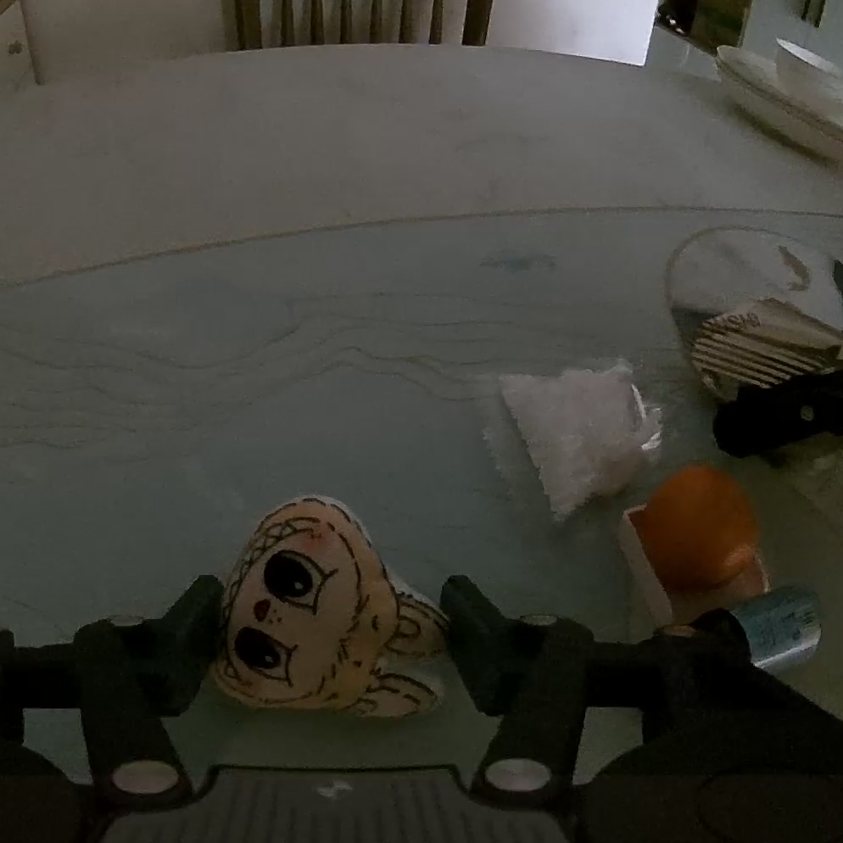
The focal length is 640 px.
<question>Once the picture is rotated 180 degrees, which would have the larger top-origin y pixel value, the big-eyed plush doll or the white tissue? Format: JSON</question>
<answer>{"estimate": "the white tissue"}</answer>
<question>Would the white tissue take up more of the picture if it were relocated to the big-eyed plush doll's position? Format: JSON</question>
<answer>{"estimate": "yes"}</answer>
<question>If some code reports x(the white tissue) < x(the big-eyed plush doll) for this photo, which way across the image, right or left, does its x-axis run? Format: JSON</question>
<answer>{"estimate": "left"}</answer>
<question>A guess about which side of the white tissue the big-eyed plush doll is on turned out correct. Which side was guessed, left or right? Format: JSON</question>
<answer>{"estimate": "left"}</answer>
